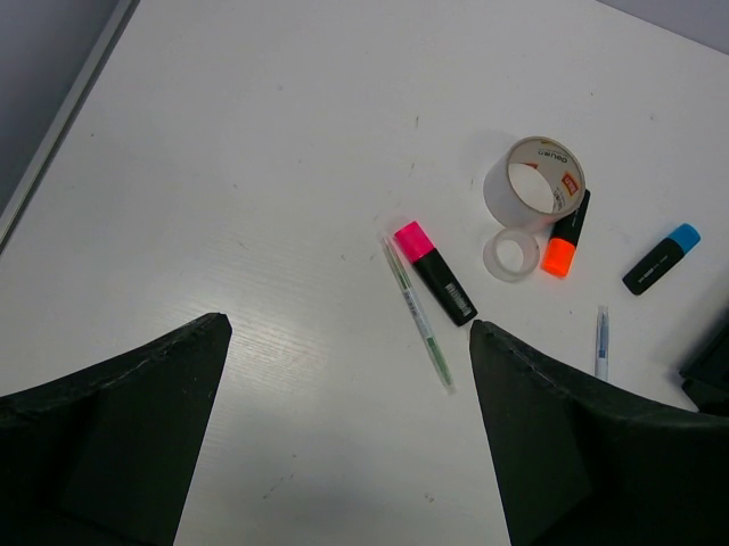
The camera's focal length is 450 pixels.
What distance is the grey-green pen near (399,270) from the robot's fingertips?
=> 26.2 centimeters
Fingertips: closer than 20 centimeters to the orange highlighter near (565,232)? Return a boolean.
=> false
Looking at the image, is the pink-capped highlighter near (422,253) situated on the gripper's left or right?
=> right
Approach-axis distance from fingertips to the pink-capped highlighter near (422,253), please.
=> 19.2 centimeters
